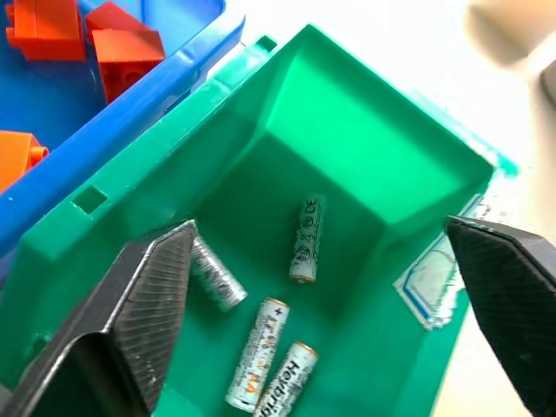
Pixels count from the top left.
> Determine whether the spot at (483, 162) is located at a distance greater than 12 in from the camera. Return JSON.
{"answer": false}
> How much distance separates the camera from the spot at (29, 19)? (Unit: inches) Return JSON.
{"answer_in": 7.3}
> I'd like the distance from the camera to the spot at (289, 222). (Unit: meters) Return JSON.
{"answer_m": 0.208}
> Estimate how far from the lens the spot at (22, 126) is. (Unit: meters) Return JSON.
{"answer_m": 0.175}
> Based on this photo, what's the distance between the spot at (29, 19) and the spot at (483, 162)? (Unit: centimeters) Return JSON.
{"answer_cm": 24.4}
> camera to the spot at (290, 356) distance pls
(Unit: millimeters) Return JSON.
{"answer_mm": 172}
